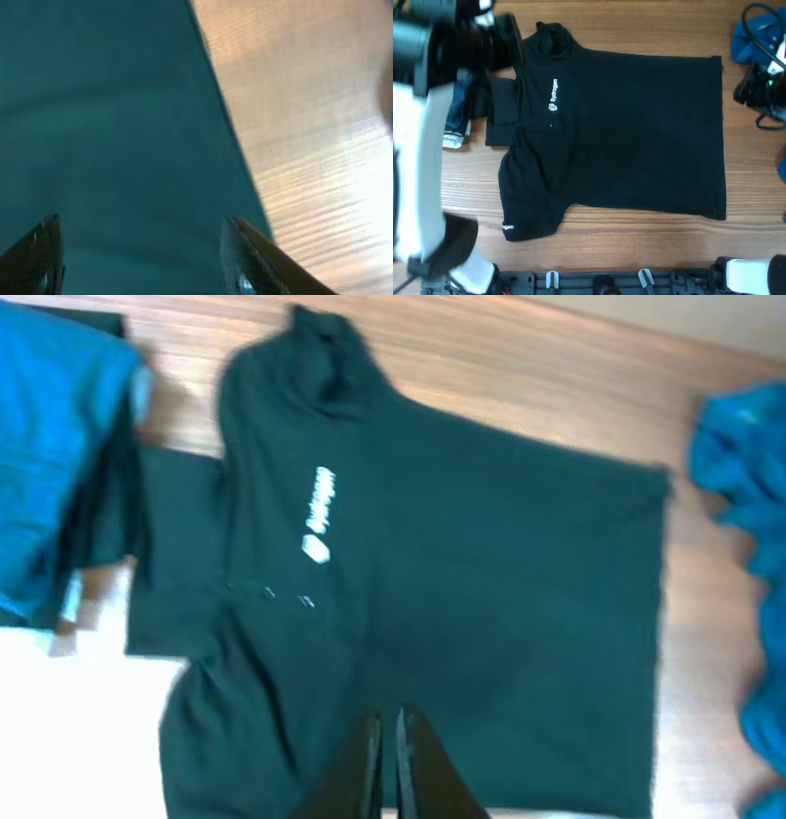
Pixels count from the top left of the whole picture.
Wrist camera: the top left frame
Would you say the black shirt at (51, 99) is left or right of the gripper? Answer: Left
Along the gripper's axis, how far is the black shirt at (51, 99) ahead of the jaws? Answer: Approximately 252 mm
